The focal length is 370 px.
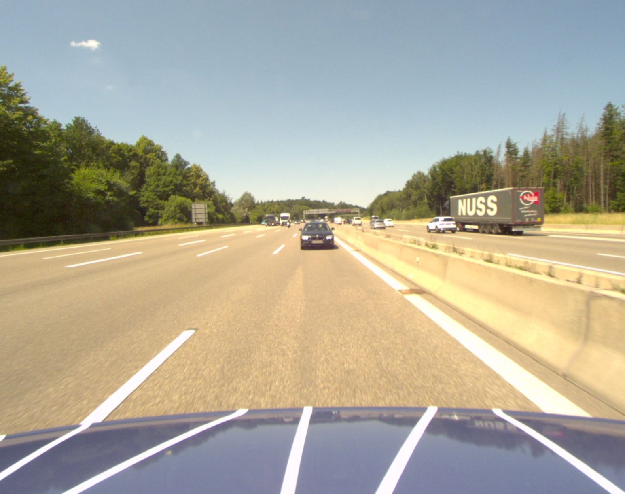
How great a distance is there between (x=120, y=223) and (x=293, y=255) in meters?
38.4

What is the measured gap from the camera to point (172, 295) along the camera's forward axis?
8.59 metres

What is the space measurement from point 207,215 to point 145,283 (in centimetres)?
6359

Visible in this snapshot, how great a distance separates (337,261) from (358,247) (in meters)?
5.10

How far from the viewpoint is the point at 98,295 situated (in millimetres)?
8782

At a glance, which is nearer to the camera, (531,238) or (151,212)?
(531,238)

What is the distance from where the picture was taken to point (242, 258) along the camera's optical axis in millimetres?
16420

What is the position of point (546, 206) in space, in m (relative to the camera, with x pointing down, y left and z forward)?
(-3.07, -17.54, 27.73)

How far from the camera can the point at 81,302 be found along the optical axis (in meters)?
8.21

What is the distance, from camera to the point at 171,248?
23022 millimetres

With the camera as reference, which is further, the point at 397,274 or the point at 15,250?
the point at 15,250

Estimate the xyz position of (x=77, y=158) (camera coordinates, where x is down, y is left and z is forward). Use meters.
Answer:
(-13.83, 36.74, 56.14)

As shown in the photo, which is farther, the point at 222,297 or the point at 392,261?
the point at 392,261

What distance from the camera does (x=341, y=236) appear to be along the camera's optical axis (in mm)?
30293

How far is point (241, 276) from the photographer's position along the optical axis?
1122cm

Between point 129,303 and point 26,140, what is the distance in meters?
32.1

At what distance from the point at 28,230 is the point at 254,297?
110ft

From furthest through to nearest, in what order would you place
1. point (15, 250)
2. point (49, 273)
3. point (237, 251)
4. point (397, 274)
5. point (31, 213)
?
point (31, 213) > point (15, 250) > point (237, 251) > point (49, 273) > point (397, 274)

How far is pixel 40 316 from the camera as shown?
23.0 ft

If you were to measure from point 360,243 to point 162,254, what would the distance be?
10.4m

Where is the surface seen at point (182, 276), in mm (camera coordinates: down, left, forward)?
(881, 4074, 11520)

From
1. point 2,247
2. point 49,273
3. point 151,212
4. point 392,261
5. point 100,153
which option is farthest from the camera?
point 151,212

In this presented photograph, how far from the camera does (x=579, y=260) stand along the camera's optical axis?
14.2 metres
